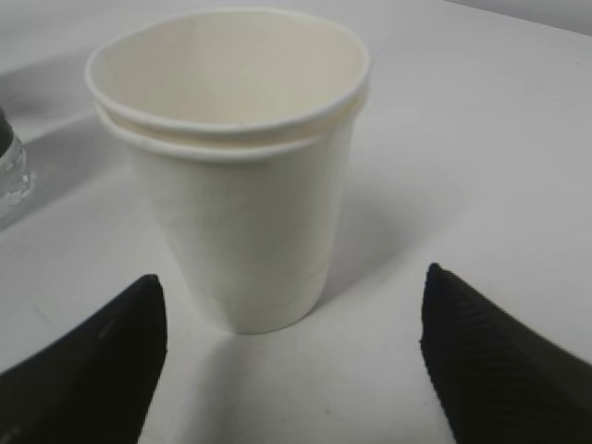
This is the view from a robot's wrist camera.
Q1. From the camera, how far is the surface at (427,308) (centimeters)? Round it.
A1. 12 centimeters

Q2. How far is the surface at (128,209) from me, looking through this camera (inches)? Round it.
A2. 8 inches

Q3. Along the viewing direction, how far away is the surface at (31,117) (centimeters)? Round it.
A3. 28 centimeters

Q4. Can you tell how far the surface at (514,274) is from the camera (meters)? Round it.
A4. 0.17 meters

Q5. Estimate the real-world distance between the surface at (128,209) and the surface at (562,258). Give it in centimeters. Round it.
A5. 18 centimeters

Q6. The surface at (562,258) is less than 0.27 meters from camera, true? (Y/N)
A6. Y

